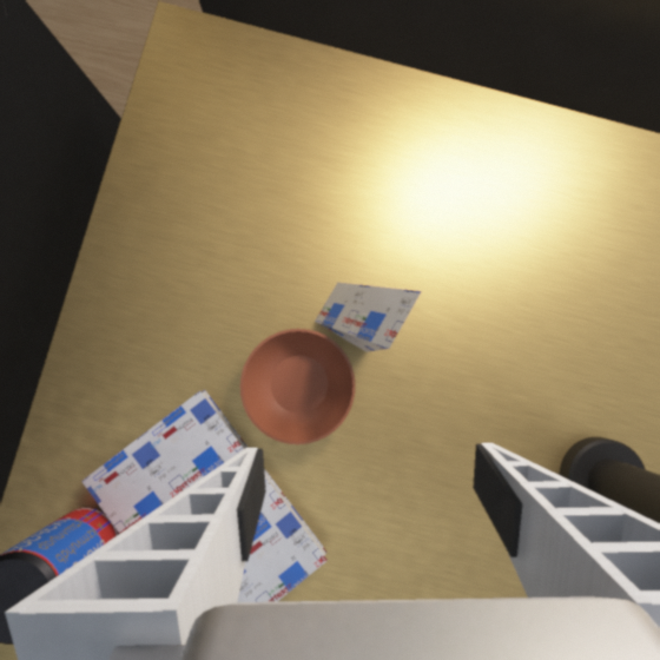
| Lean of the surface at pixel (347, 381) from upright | 33° |
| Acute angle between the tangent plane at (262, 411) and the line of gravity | 37° |
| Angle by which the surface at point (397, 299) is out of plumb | 26° |
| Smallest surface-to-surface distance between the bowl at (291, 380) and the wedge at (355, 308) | 0.009 m |
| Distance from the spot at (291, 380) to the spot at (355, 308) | 0.118 m |
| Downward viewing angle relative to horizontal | 85° |
